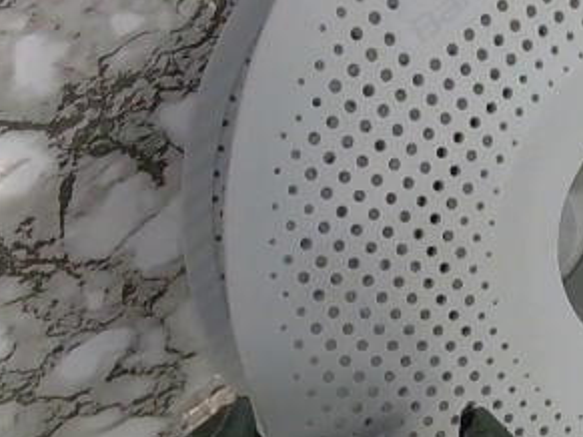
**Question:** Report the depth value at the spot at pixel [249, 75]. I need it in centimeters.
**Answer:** 14.5 cm

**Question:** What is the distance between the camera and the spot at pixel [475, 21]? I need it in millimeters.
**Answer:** 154 mm

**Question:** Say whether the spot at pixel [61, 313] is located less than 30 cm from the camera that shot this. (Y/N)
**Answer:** Y

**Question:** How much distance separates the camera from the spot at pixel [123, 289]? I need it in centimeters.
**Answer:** 20.9 cm

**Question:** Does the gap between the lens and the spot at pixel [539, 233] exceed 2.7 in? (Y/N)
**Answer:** Y

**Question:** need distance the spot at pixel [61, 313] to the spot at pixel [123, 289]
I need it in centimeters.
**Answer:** 1.6 cm

